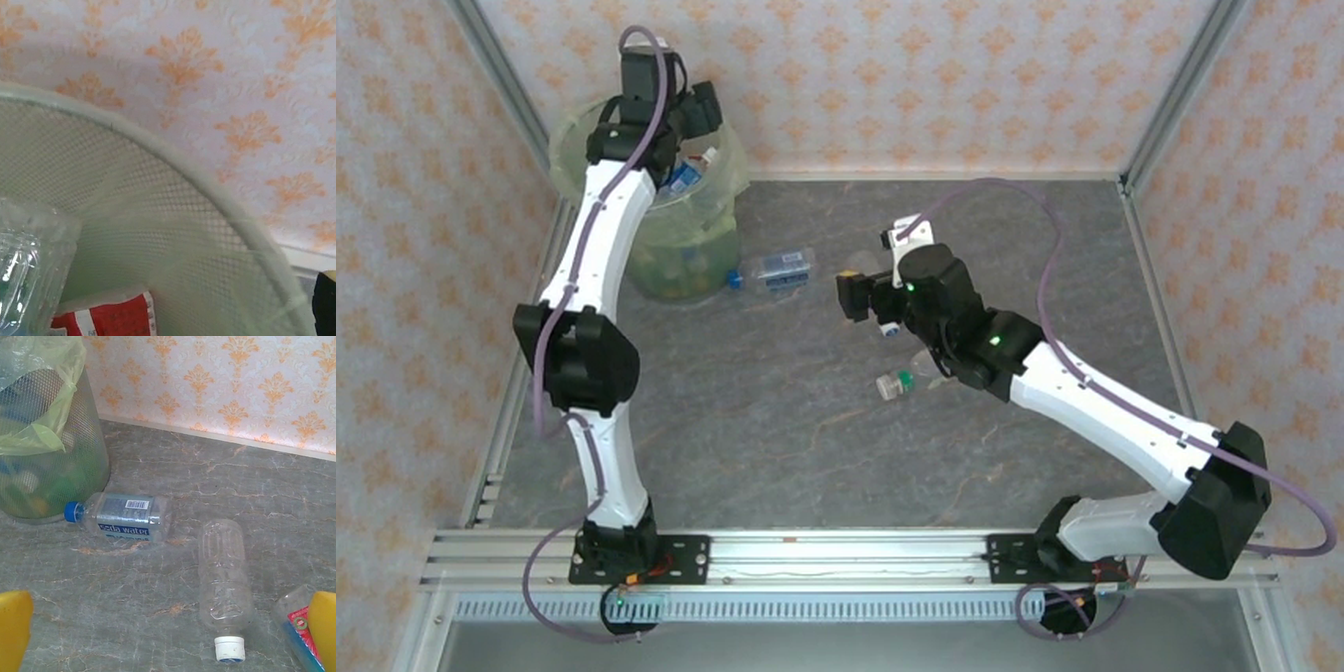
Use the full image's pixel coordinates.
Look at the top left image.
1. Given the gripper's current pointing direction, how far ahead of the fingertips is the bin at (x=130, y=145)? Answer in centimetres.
It's 8.9 centimetres.
